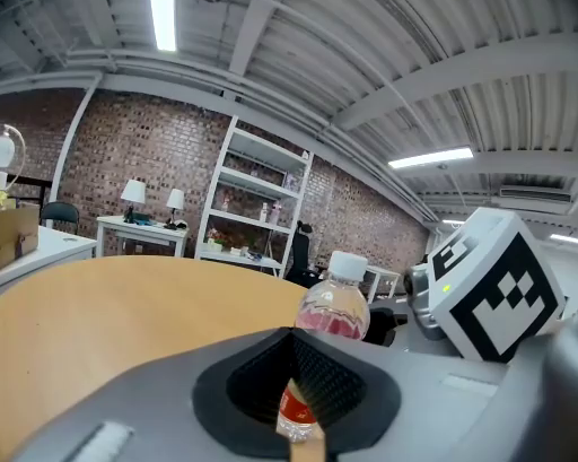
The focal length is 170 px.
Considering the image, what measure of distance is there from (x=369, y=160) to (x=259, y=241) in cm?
238.4

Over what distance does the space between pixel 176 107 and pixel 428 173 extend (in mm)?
4117

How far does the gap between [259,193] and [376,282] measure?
2.512m

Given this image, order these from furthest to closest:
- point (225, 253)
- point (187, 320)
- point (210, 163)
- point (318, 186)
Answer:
point (318, 186) > point (210, 163) > point (225, 253) > point (187, 320)

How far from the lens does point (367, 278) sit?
361.0 cm

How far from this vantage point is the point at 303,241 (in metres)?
2.375

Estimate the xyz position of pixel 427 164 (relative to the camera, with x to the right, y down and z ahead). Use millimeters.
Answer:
(2484, -1248, 2495)

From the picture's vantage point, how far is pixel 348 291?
5.33 inches

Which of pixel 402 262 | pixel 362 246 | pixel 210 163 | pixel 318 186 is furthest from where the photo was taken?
pixel 402 262

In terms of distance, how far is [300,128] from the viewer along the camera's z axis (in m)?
2.525

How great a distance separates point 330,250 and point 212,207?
209.2 cm

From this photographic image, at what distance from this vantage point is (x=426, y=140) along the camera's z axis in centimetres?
211.6

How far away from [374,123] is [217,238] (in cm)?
278.7

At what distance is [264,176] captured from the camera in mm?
2400

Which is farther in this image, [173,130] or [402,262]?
[402,262]

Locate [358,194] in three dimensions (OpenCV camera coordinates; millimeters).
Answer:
(1390, -740, 3263)

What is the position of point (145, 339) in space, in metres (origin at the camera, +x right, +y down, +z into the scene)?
(-0.268, 0.195, 0.219)

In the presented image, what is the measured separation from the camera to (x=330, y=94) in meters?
2.003

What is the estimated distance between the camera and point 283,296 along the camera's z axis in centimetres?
64.1

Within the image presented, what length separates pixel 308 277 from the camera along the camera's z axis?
7.495 ft

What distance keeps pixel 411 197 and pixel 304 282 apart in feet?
11.492

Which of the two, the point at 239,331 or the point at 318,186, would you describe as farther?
the point at 318,186

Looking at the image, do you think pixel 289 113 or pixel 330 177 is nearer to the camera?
pixel 289 113
